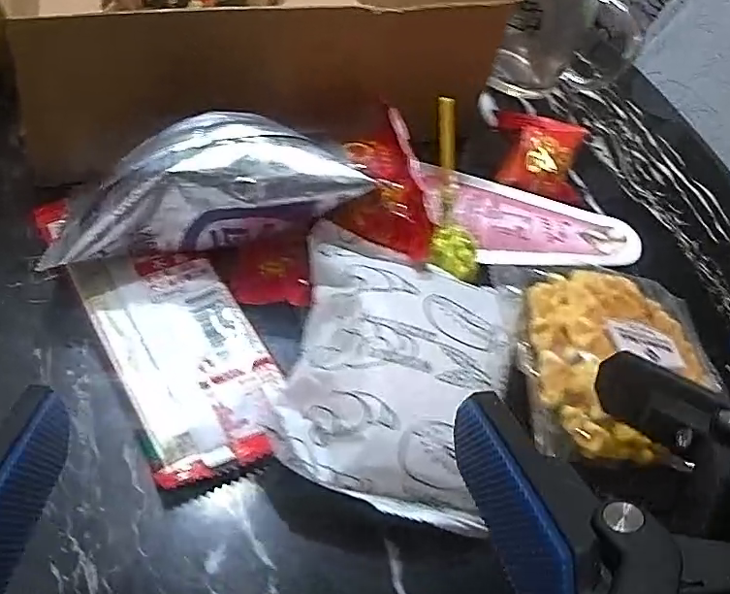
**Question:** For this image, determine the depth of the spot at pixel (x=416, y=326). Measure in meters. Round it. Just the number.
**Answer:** 0.19

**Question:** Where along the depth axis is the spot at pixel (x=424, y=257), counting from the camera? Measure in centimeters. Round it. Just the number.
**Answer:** 22

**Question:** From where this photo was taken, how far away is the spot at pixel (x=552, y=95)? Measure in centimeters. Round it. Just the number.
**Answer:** 39

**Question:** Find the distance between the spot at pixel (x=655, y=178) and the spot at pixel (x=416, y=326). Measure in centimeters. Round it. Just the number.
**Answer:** 26

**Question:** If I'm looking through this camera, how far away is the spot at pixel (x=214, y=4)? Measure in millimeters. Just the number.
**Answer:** 322

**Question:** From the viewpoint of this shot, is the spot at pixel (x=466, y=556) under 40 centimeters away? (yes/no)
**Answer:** yes

